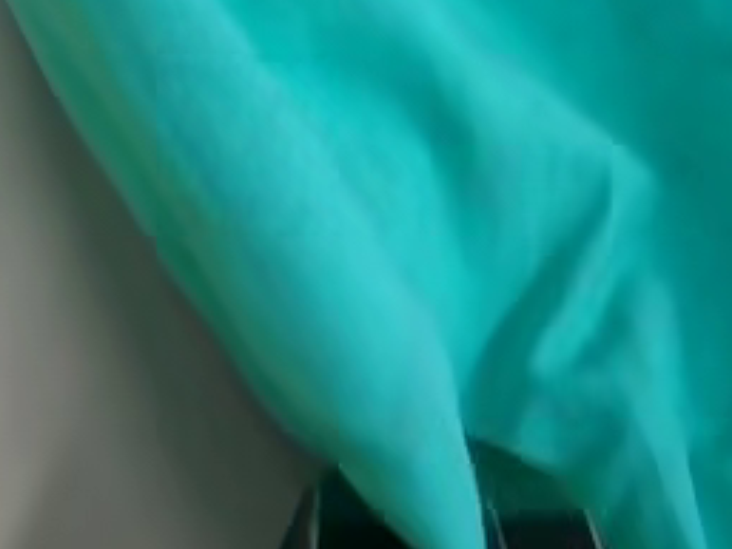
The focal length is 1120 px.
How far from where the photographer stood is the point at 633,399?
9.7 centimetres

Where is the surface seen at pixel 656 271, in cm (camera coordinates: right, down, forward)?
(2.8, 0.0, 10.8)

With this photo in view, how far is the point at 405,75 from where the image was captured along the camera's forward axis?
0.104 meters

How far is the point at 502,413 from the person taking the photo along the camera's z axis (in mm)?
94

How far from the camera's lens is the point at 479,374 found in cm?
9.5

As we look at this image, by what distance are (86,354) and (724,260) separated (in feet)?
0.204

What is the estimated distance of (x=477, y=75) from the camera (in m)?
0.107

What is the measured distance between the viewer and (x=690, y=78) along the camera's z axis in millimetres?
121

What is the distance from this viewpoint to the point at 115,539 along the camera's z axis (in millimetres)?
85

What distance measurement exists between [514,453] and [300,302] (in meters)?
0.026

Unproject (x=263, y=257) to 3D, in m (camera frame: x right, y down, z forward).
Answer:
(-0.007, -0.001, 0.081)

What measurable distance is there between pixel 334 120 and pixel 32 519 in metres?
0.042

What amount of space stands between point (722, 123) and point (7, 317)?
7.5cm

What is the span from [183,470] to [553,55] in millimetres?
59

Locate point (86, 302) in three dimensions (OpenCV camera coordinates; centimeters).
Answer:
(-2.3, 0.2, 9.2)

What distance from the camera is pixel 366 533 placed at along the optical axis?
0.068 meters

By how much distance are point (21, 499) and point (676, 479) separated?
0.176ft

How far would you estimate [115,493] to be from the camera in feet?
0.285
